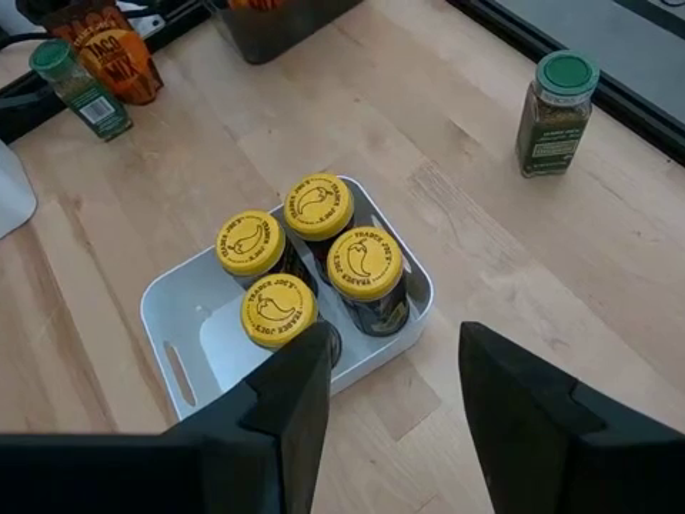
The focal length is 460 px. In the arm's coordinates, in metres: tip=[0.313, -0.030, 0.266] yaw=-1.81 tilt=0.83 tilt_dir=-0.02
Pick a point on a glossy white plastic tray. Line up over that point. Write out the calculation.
Glossy white plastic tray: at (177, 321)
Going straight down, the gripper lands at: (448, 436)
Offset right in the picture ≈ -0.215 m
Offset up in the picture ≈ 0.091 m
Picture right, in the arm's axes = (cos(yaw), sin(yaw)) = (cos(-1.81), sin(-1.81)) = (-0.237, -0.972)
Picture up, in the arm's axes = (-sin(yaw), cos(yaw)) = (0.972, -0.237)
Move = offset right · picture right + offset up · picture up = -0.215 · (-0.237, -0.972) + 0.091 · (0.972, -0.237) = (0.139, 0.187) m
New position = tip + move = (0.313, -0.030) + (0.139, 0.187) = (0.452, 0.157) m
Distance to move = √(0.139² + 0.187²) = 0.233 m
Lined up before moving (within 0.02 m)? 0.233 ≥ 0.02, so no
